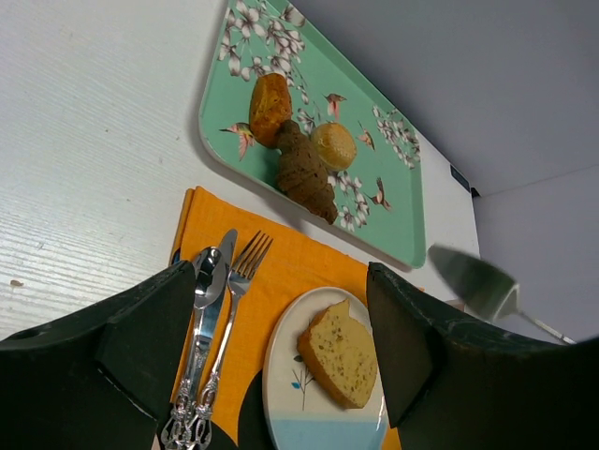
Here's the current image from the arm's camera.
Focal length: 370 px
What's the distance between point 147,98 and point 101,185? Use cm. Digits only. 10.2
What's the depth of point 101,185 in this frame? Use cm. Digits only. 29.7
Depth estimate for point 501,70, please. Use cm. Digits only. 65.2
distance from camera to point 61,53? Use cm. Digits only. 30.1
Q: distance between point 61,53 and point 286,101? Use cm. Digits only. 22.7
